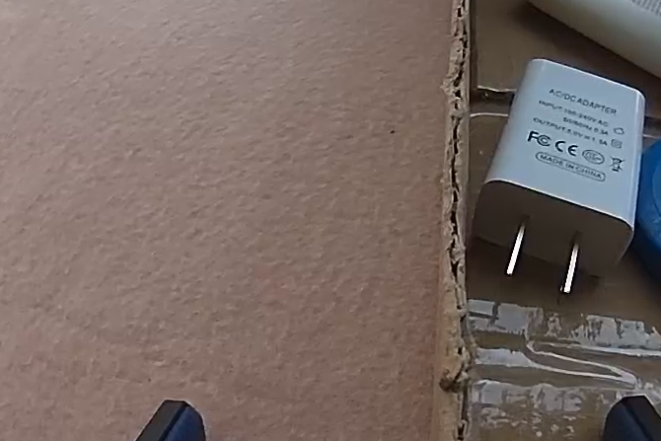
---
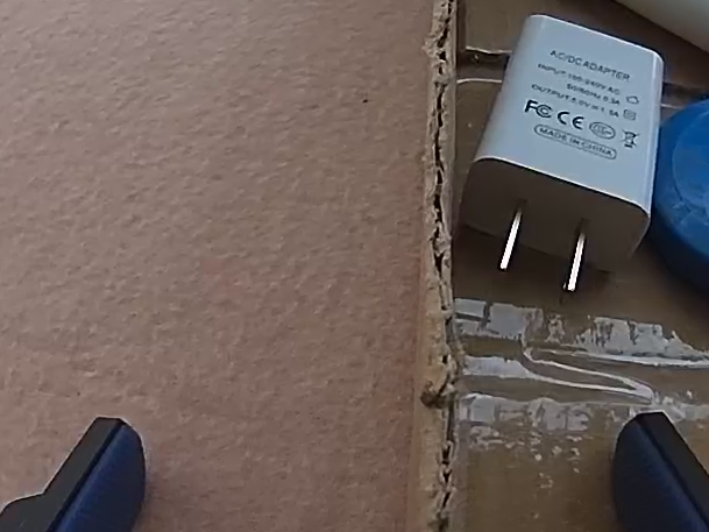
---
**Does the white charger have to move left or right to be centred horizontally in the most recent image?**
left

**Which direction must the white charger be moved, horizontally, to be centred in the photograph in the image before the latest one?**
left

